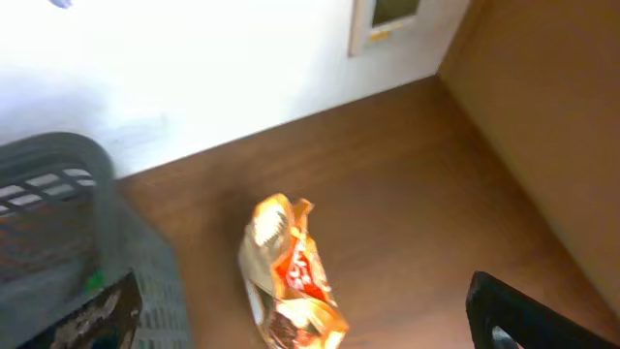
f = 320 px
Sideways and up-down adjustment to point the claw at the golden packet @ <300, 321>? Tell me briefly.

You'd go 8 mm to the left and 210 mm down.

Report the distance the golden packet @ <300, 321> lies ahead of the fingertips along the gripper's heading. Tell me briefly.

Around 166 mm forward.

